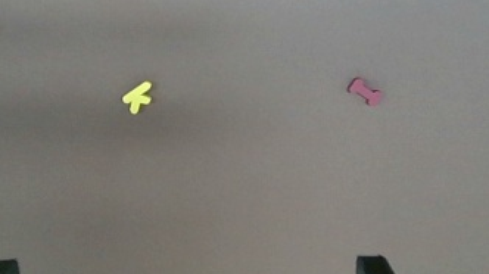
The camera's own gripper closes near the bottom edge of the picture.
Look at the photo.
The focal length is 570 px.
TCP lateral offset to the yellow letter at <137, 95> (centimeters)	left by 7.7
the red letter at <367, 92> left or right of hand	right
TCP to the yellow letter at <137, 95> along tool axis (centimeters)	42.5
